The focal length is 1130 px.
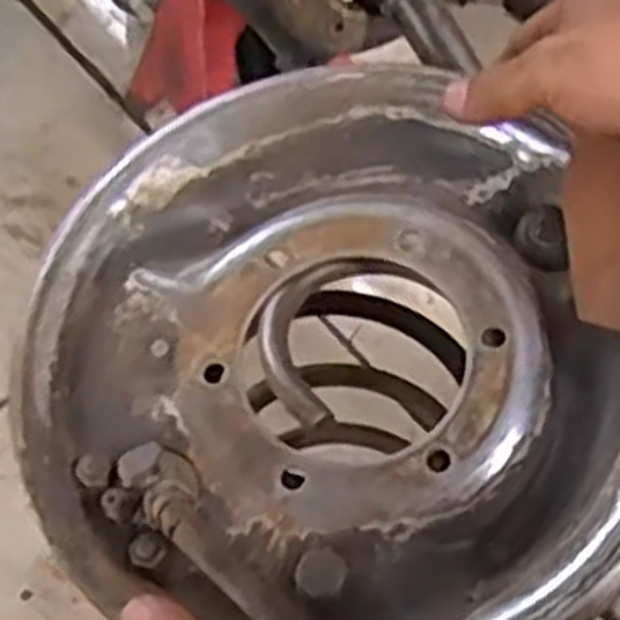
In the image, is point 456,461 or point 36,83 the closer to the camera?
point 456,461

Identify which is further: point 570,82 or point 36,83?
point 36,83

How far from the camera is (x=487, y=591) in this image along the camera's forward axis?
0.415 meters

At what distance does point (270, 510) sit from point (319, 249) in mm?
114

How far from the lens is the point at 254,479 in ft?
1.447

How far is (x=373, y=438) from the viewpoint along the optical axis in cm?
62.8

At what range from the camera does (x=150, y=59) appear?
0.882 meters

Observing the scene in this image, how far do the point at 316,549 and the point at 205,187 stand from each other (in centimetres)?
17.8

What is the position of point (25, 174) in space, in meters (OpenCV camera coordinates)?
(-0.223, -0.104, 0.931)

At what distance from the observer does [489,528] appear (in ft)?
1.419

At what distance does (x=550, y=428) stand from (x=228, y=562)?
14.6cm

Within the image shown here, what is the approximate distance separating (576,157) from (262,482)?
0.603 feet

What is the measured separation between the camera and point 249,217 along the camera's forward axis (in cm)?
52.4

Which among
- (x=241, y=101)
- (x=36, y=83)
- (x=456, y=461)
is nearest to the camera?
(x=456, y=461)

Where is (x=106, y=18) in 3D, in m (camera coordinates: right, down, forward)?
(-0.174, -0.247, 1.032)

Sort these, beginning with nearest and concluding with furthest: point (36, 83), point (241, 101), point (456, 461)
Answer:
point (456, 461), point (241, 101), point (36, 83)

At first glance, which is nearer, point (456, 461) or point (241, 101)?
point (456, 461)

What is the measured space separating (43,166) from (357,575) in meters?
0.601

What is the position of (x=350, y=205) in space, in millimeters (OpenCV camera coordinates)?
(18, -44, 496)

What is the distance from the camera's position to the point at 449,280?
1.542 feet

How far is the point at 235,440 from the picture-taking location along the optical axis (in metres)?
0.450

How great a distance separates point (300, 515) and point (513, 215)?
16.1 centimetres

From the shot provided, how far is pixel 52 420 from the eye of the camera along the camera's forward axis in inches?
17.98
